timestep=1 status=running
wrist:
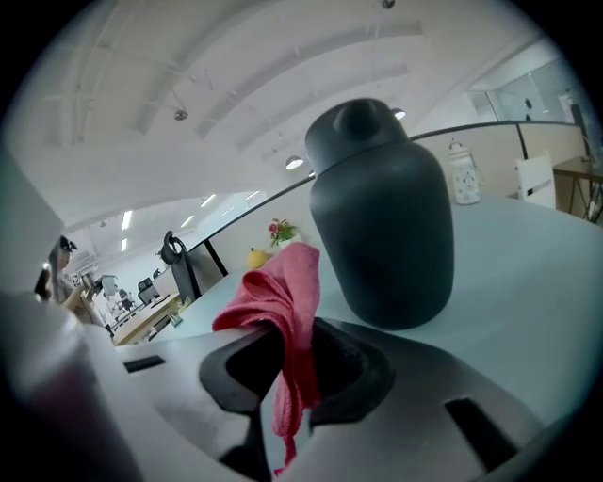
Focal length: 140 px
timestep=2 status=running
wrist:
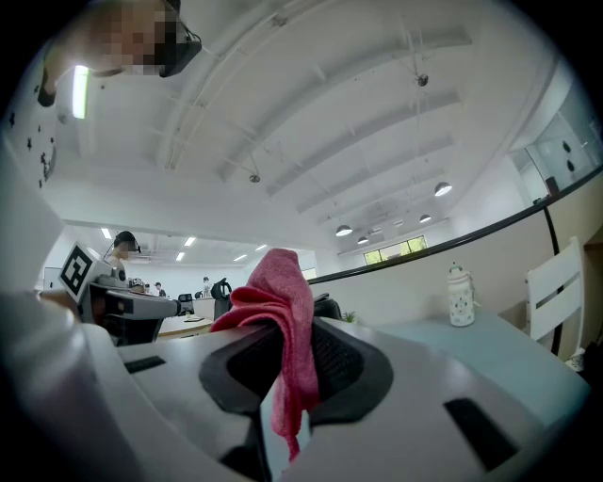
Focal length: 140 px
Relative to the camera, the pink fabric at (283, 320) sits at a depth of nine centimetres.
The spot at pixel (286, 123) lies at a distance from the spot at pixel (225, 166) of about one hundred fifty-two centimetres.
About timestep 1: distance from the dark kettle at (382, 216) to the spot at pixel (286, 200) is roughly forty-nine centimetres
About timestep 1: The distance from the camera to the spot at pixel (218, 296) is forty-seven centimetres.
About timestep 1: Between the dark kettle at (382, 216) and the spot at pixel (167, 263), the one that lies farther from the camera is the spot at pixel (167, 263).
